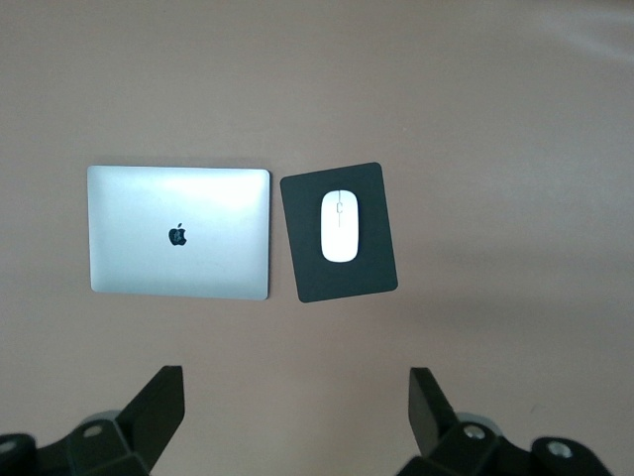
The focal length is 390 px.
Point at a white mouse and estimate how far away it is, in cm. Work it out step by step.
Pixel: (340, 207)
Edges: (339, 190), (339, 262)
Span in the image = 262 - 190 = 72 px
True span ≈ 11.2 cm
Depth = focal length · true span / span in the image = 390 · 11.2 / 72 = 60.7 cm
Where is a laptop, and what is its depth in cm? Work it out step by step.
Pixel: (174, 230)
Edges: (89, 230), (269, 234)
Span in the image = √((269 - 89)² + (234 - 230)²) = 180 px
True span ≈ 30.5 cm
Depth = focal length · true span / span in the image = 390 · 30.5 / 180 = 66.1 cm
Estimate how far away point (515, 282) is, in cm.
61.6
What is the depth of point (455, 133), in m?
0.598
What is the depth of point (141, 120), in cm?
62.1
